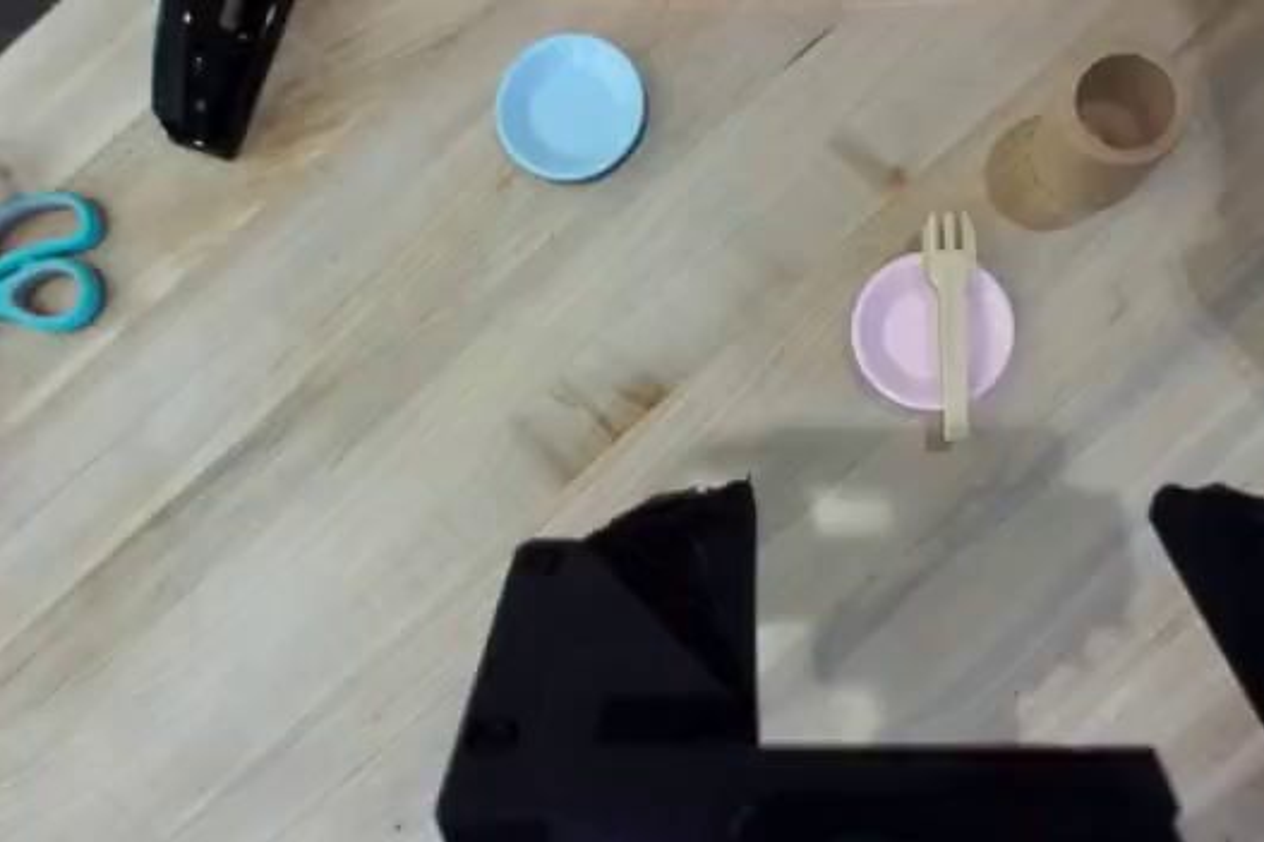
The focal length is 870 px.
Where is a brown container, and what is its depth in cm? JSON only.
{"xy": [1109, 118], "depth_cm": 43.3}
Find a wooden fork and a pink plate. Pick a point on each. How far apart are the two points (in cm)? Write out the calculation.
Wooden fork: pixel (950, 329), depth: about 43.3 cm
Pink plate: pixel (905, 341), depth: about 43.9 cm
Offset across the image: about 2.2 cm
Depth offset = 43.9 - 43.3 = 0.6 cm
Straight-line distance = sqrt(offset across the image^2 + depth offset^2) = sqrt(2.2^2 + 0.6^2) = 2.3 cm
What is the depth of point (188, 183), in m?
0.48
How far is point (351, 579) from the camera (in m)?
0.46
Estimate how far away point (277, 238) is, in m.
0.47
